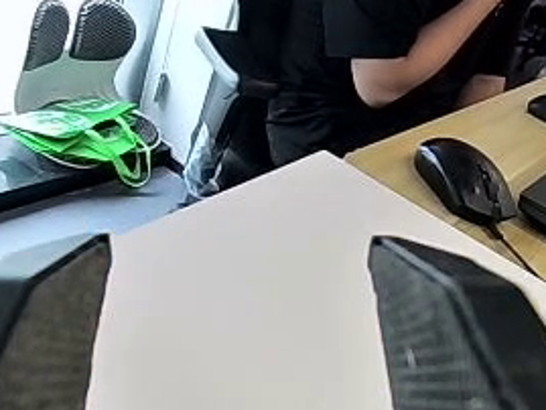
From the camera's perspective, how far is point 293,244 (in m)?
0.405

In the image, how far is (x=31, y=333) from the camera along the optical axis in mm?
68

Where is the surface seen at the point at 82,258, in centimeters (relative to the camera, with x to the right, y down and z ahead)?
(-2.7, 0.8, 8.5)

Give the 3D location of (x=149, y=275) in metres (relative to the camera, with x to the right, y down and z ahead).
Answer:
(-0.068, 0.038, 0.332)

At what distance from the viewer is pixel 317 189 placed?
1.599 ft

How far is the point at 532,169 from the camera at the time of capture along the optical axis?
27.75 inches

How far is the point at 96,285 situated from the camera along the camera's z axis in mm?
92

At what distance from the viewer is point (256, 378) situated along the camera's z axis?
29.0 centimetres

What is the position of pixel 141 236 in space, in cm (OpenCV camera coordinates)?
(-7.9, 1.9, 36.0)

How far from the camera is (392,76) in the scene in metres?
1.032

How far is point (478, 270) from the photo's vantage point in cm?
7.9

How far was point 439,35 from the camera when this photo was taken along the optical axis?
1026mm

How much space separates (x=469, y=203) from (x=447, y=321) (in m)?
0.472

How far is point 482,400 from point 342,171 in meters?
0.472
